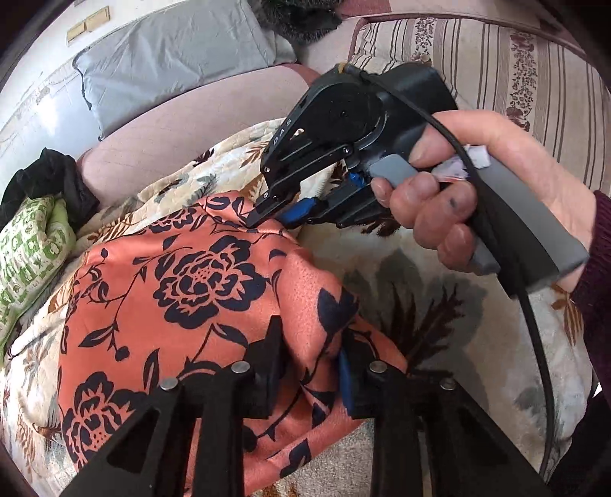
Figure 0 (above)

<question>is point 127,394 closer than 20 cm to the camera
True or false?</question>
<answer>True</answer>
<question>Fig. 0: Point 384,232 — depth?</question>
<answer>20.8 cm</answer>
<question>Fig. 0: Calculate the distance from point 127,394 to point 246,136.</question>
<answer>51.8 cm</answer>
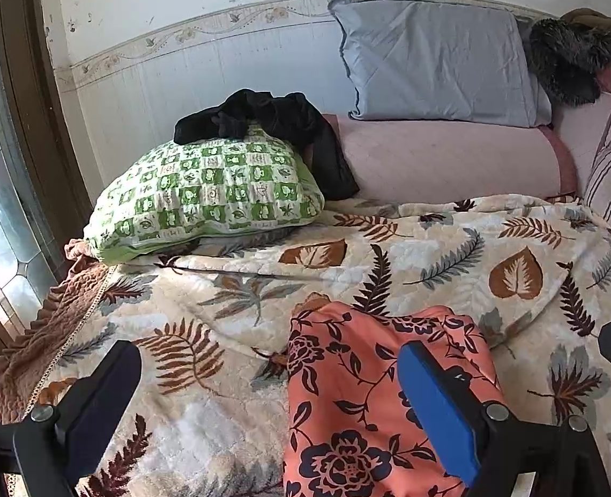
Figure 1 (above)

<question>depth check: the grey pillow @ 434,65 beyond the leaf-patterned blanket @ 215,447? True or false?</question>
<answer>True</answer>
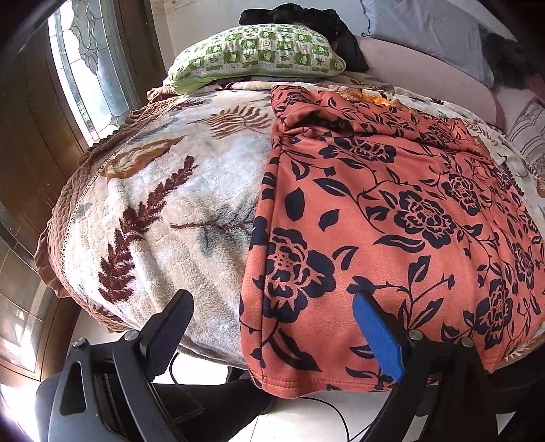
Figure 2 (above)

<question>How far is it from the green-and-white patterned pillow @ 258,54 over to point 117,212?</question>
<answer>50.6 cm</answer>
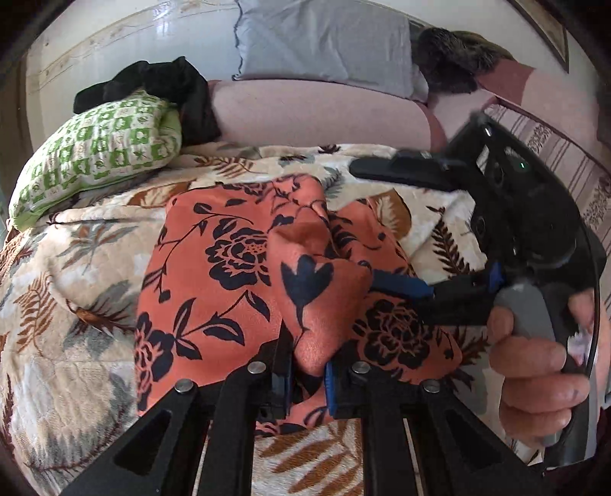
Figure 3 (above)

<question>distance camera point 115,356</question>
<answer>15.5 cm</answer>
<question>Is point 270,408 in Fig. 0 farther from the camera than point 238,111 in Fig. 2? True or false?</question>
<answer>False</answer>
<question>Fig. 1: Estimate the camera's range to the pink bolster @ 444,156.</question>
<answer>72.8 cm</answer>
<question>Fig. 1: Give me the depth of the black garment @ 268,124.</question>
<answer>74.0 cm</answer>
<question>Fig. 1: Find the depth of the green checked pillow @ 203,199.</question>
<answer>61.0 cm</answer>
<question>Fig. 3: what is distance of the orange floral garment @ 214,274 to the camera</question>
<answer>14.4 cm</answer>
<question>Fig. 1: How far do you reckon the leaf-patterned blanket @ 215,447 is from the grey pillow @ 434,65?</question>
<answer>93.9 cm</answer>
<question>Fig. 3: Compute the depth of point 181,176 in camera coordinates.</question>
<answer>41.1 cm</answer>
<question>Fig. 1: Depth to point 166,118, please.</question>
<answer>98.2 cm</answer>
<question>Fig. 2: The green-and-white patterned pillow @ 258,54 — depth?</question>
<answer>39.3 cm</answer>
